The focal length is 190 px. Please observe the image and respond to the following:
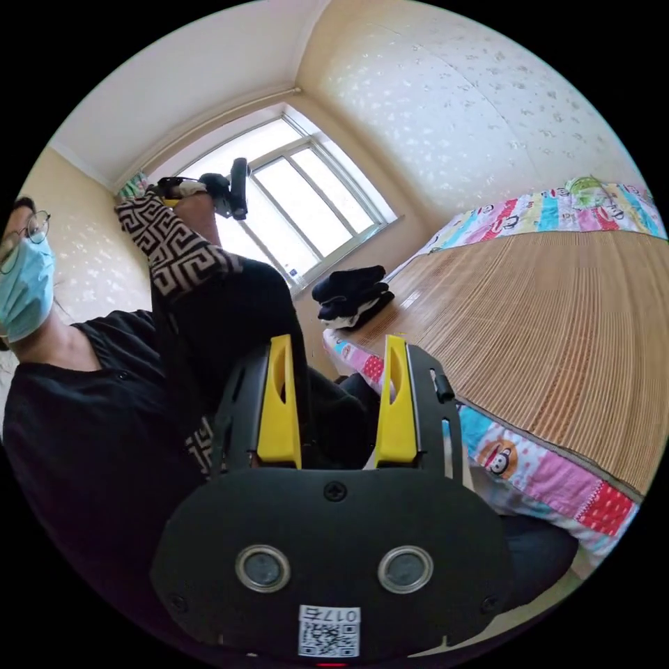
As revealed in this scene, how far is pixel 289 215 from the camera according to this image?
153.8 cm

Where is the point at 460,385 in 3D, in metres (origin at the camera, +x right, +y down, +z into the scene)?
(0.248, 0.087, 0.329)

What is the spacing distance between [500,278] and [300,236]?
1.565m

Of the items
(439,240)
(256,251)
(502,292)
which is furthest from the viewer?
(256,251)

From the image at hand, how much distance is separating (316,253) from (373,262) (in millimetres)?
515

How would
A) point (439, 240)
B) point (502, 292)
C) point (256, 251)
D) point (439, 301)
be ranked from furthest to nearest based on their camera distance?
point (256, 251)
point (439, 240)
point (439, 301)
point (502, 292)

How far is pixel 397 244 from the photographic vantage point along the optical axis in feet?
5.288

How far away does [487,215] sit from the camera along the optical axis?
33.87 inches

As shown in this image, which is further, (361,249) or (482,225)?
(361,249)

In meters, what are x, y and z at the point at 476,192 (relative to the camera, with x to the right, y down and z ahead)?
(1.109, -1.148, 0.997)

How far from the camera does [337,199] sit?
1644 millimetres

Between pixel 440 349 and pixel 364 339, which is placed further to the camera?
pixel 364 339

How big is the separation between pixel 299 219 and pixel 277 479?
1.930m

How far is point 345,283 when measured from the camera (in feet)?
2.657

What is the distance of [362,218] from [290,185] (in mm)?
777

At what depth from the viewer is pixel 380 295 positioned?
89.0cm

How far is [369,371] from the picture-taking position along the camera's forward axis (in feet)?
1.911

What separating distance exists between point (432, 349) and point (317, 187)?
6.229 feet

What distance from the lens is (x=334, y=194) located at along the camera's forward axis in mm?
1626

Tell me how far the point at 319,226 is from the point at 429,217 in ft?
3.618

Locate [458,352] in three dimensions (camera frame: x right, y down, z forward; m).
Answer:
(0.285, 0.027, 0.390)

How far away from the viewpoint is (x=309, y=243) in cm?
160.3
